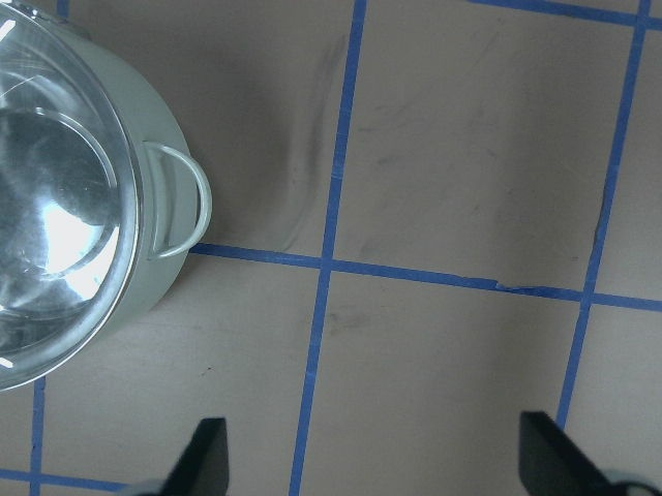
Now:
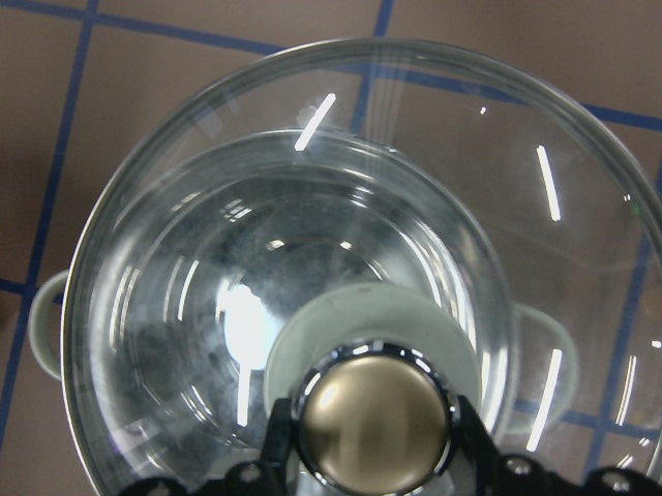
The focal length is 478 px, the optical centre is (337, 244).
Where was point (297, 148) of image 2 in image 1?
out of view
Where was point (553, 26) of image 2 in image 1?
out of view
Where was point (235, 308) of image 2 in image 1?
out of view
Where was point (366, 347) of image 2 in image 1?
out of view
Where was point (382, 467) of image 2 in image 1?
out of view
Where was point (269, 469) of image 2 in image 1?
on the gripper
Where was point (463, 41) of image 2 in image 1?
out of view
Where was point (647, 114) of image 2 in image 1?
out of view
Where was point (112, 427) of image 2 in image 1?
out of view
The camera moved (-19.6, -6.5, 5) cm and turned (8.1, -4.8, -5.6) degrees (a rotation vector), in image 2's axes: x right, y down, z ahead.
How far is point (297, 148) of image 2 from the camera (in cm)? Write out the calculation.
In image 1: out of view, so can't triangulate
Depth by eye ≈ 20.7 cm
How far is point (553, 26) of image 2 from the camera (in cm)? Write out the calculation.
In image 1: out of view, so can't triangulate
Depth by eye ≈ 37.2 cm
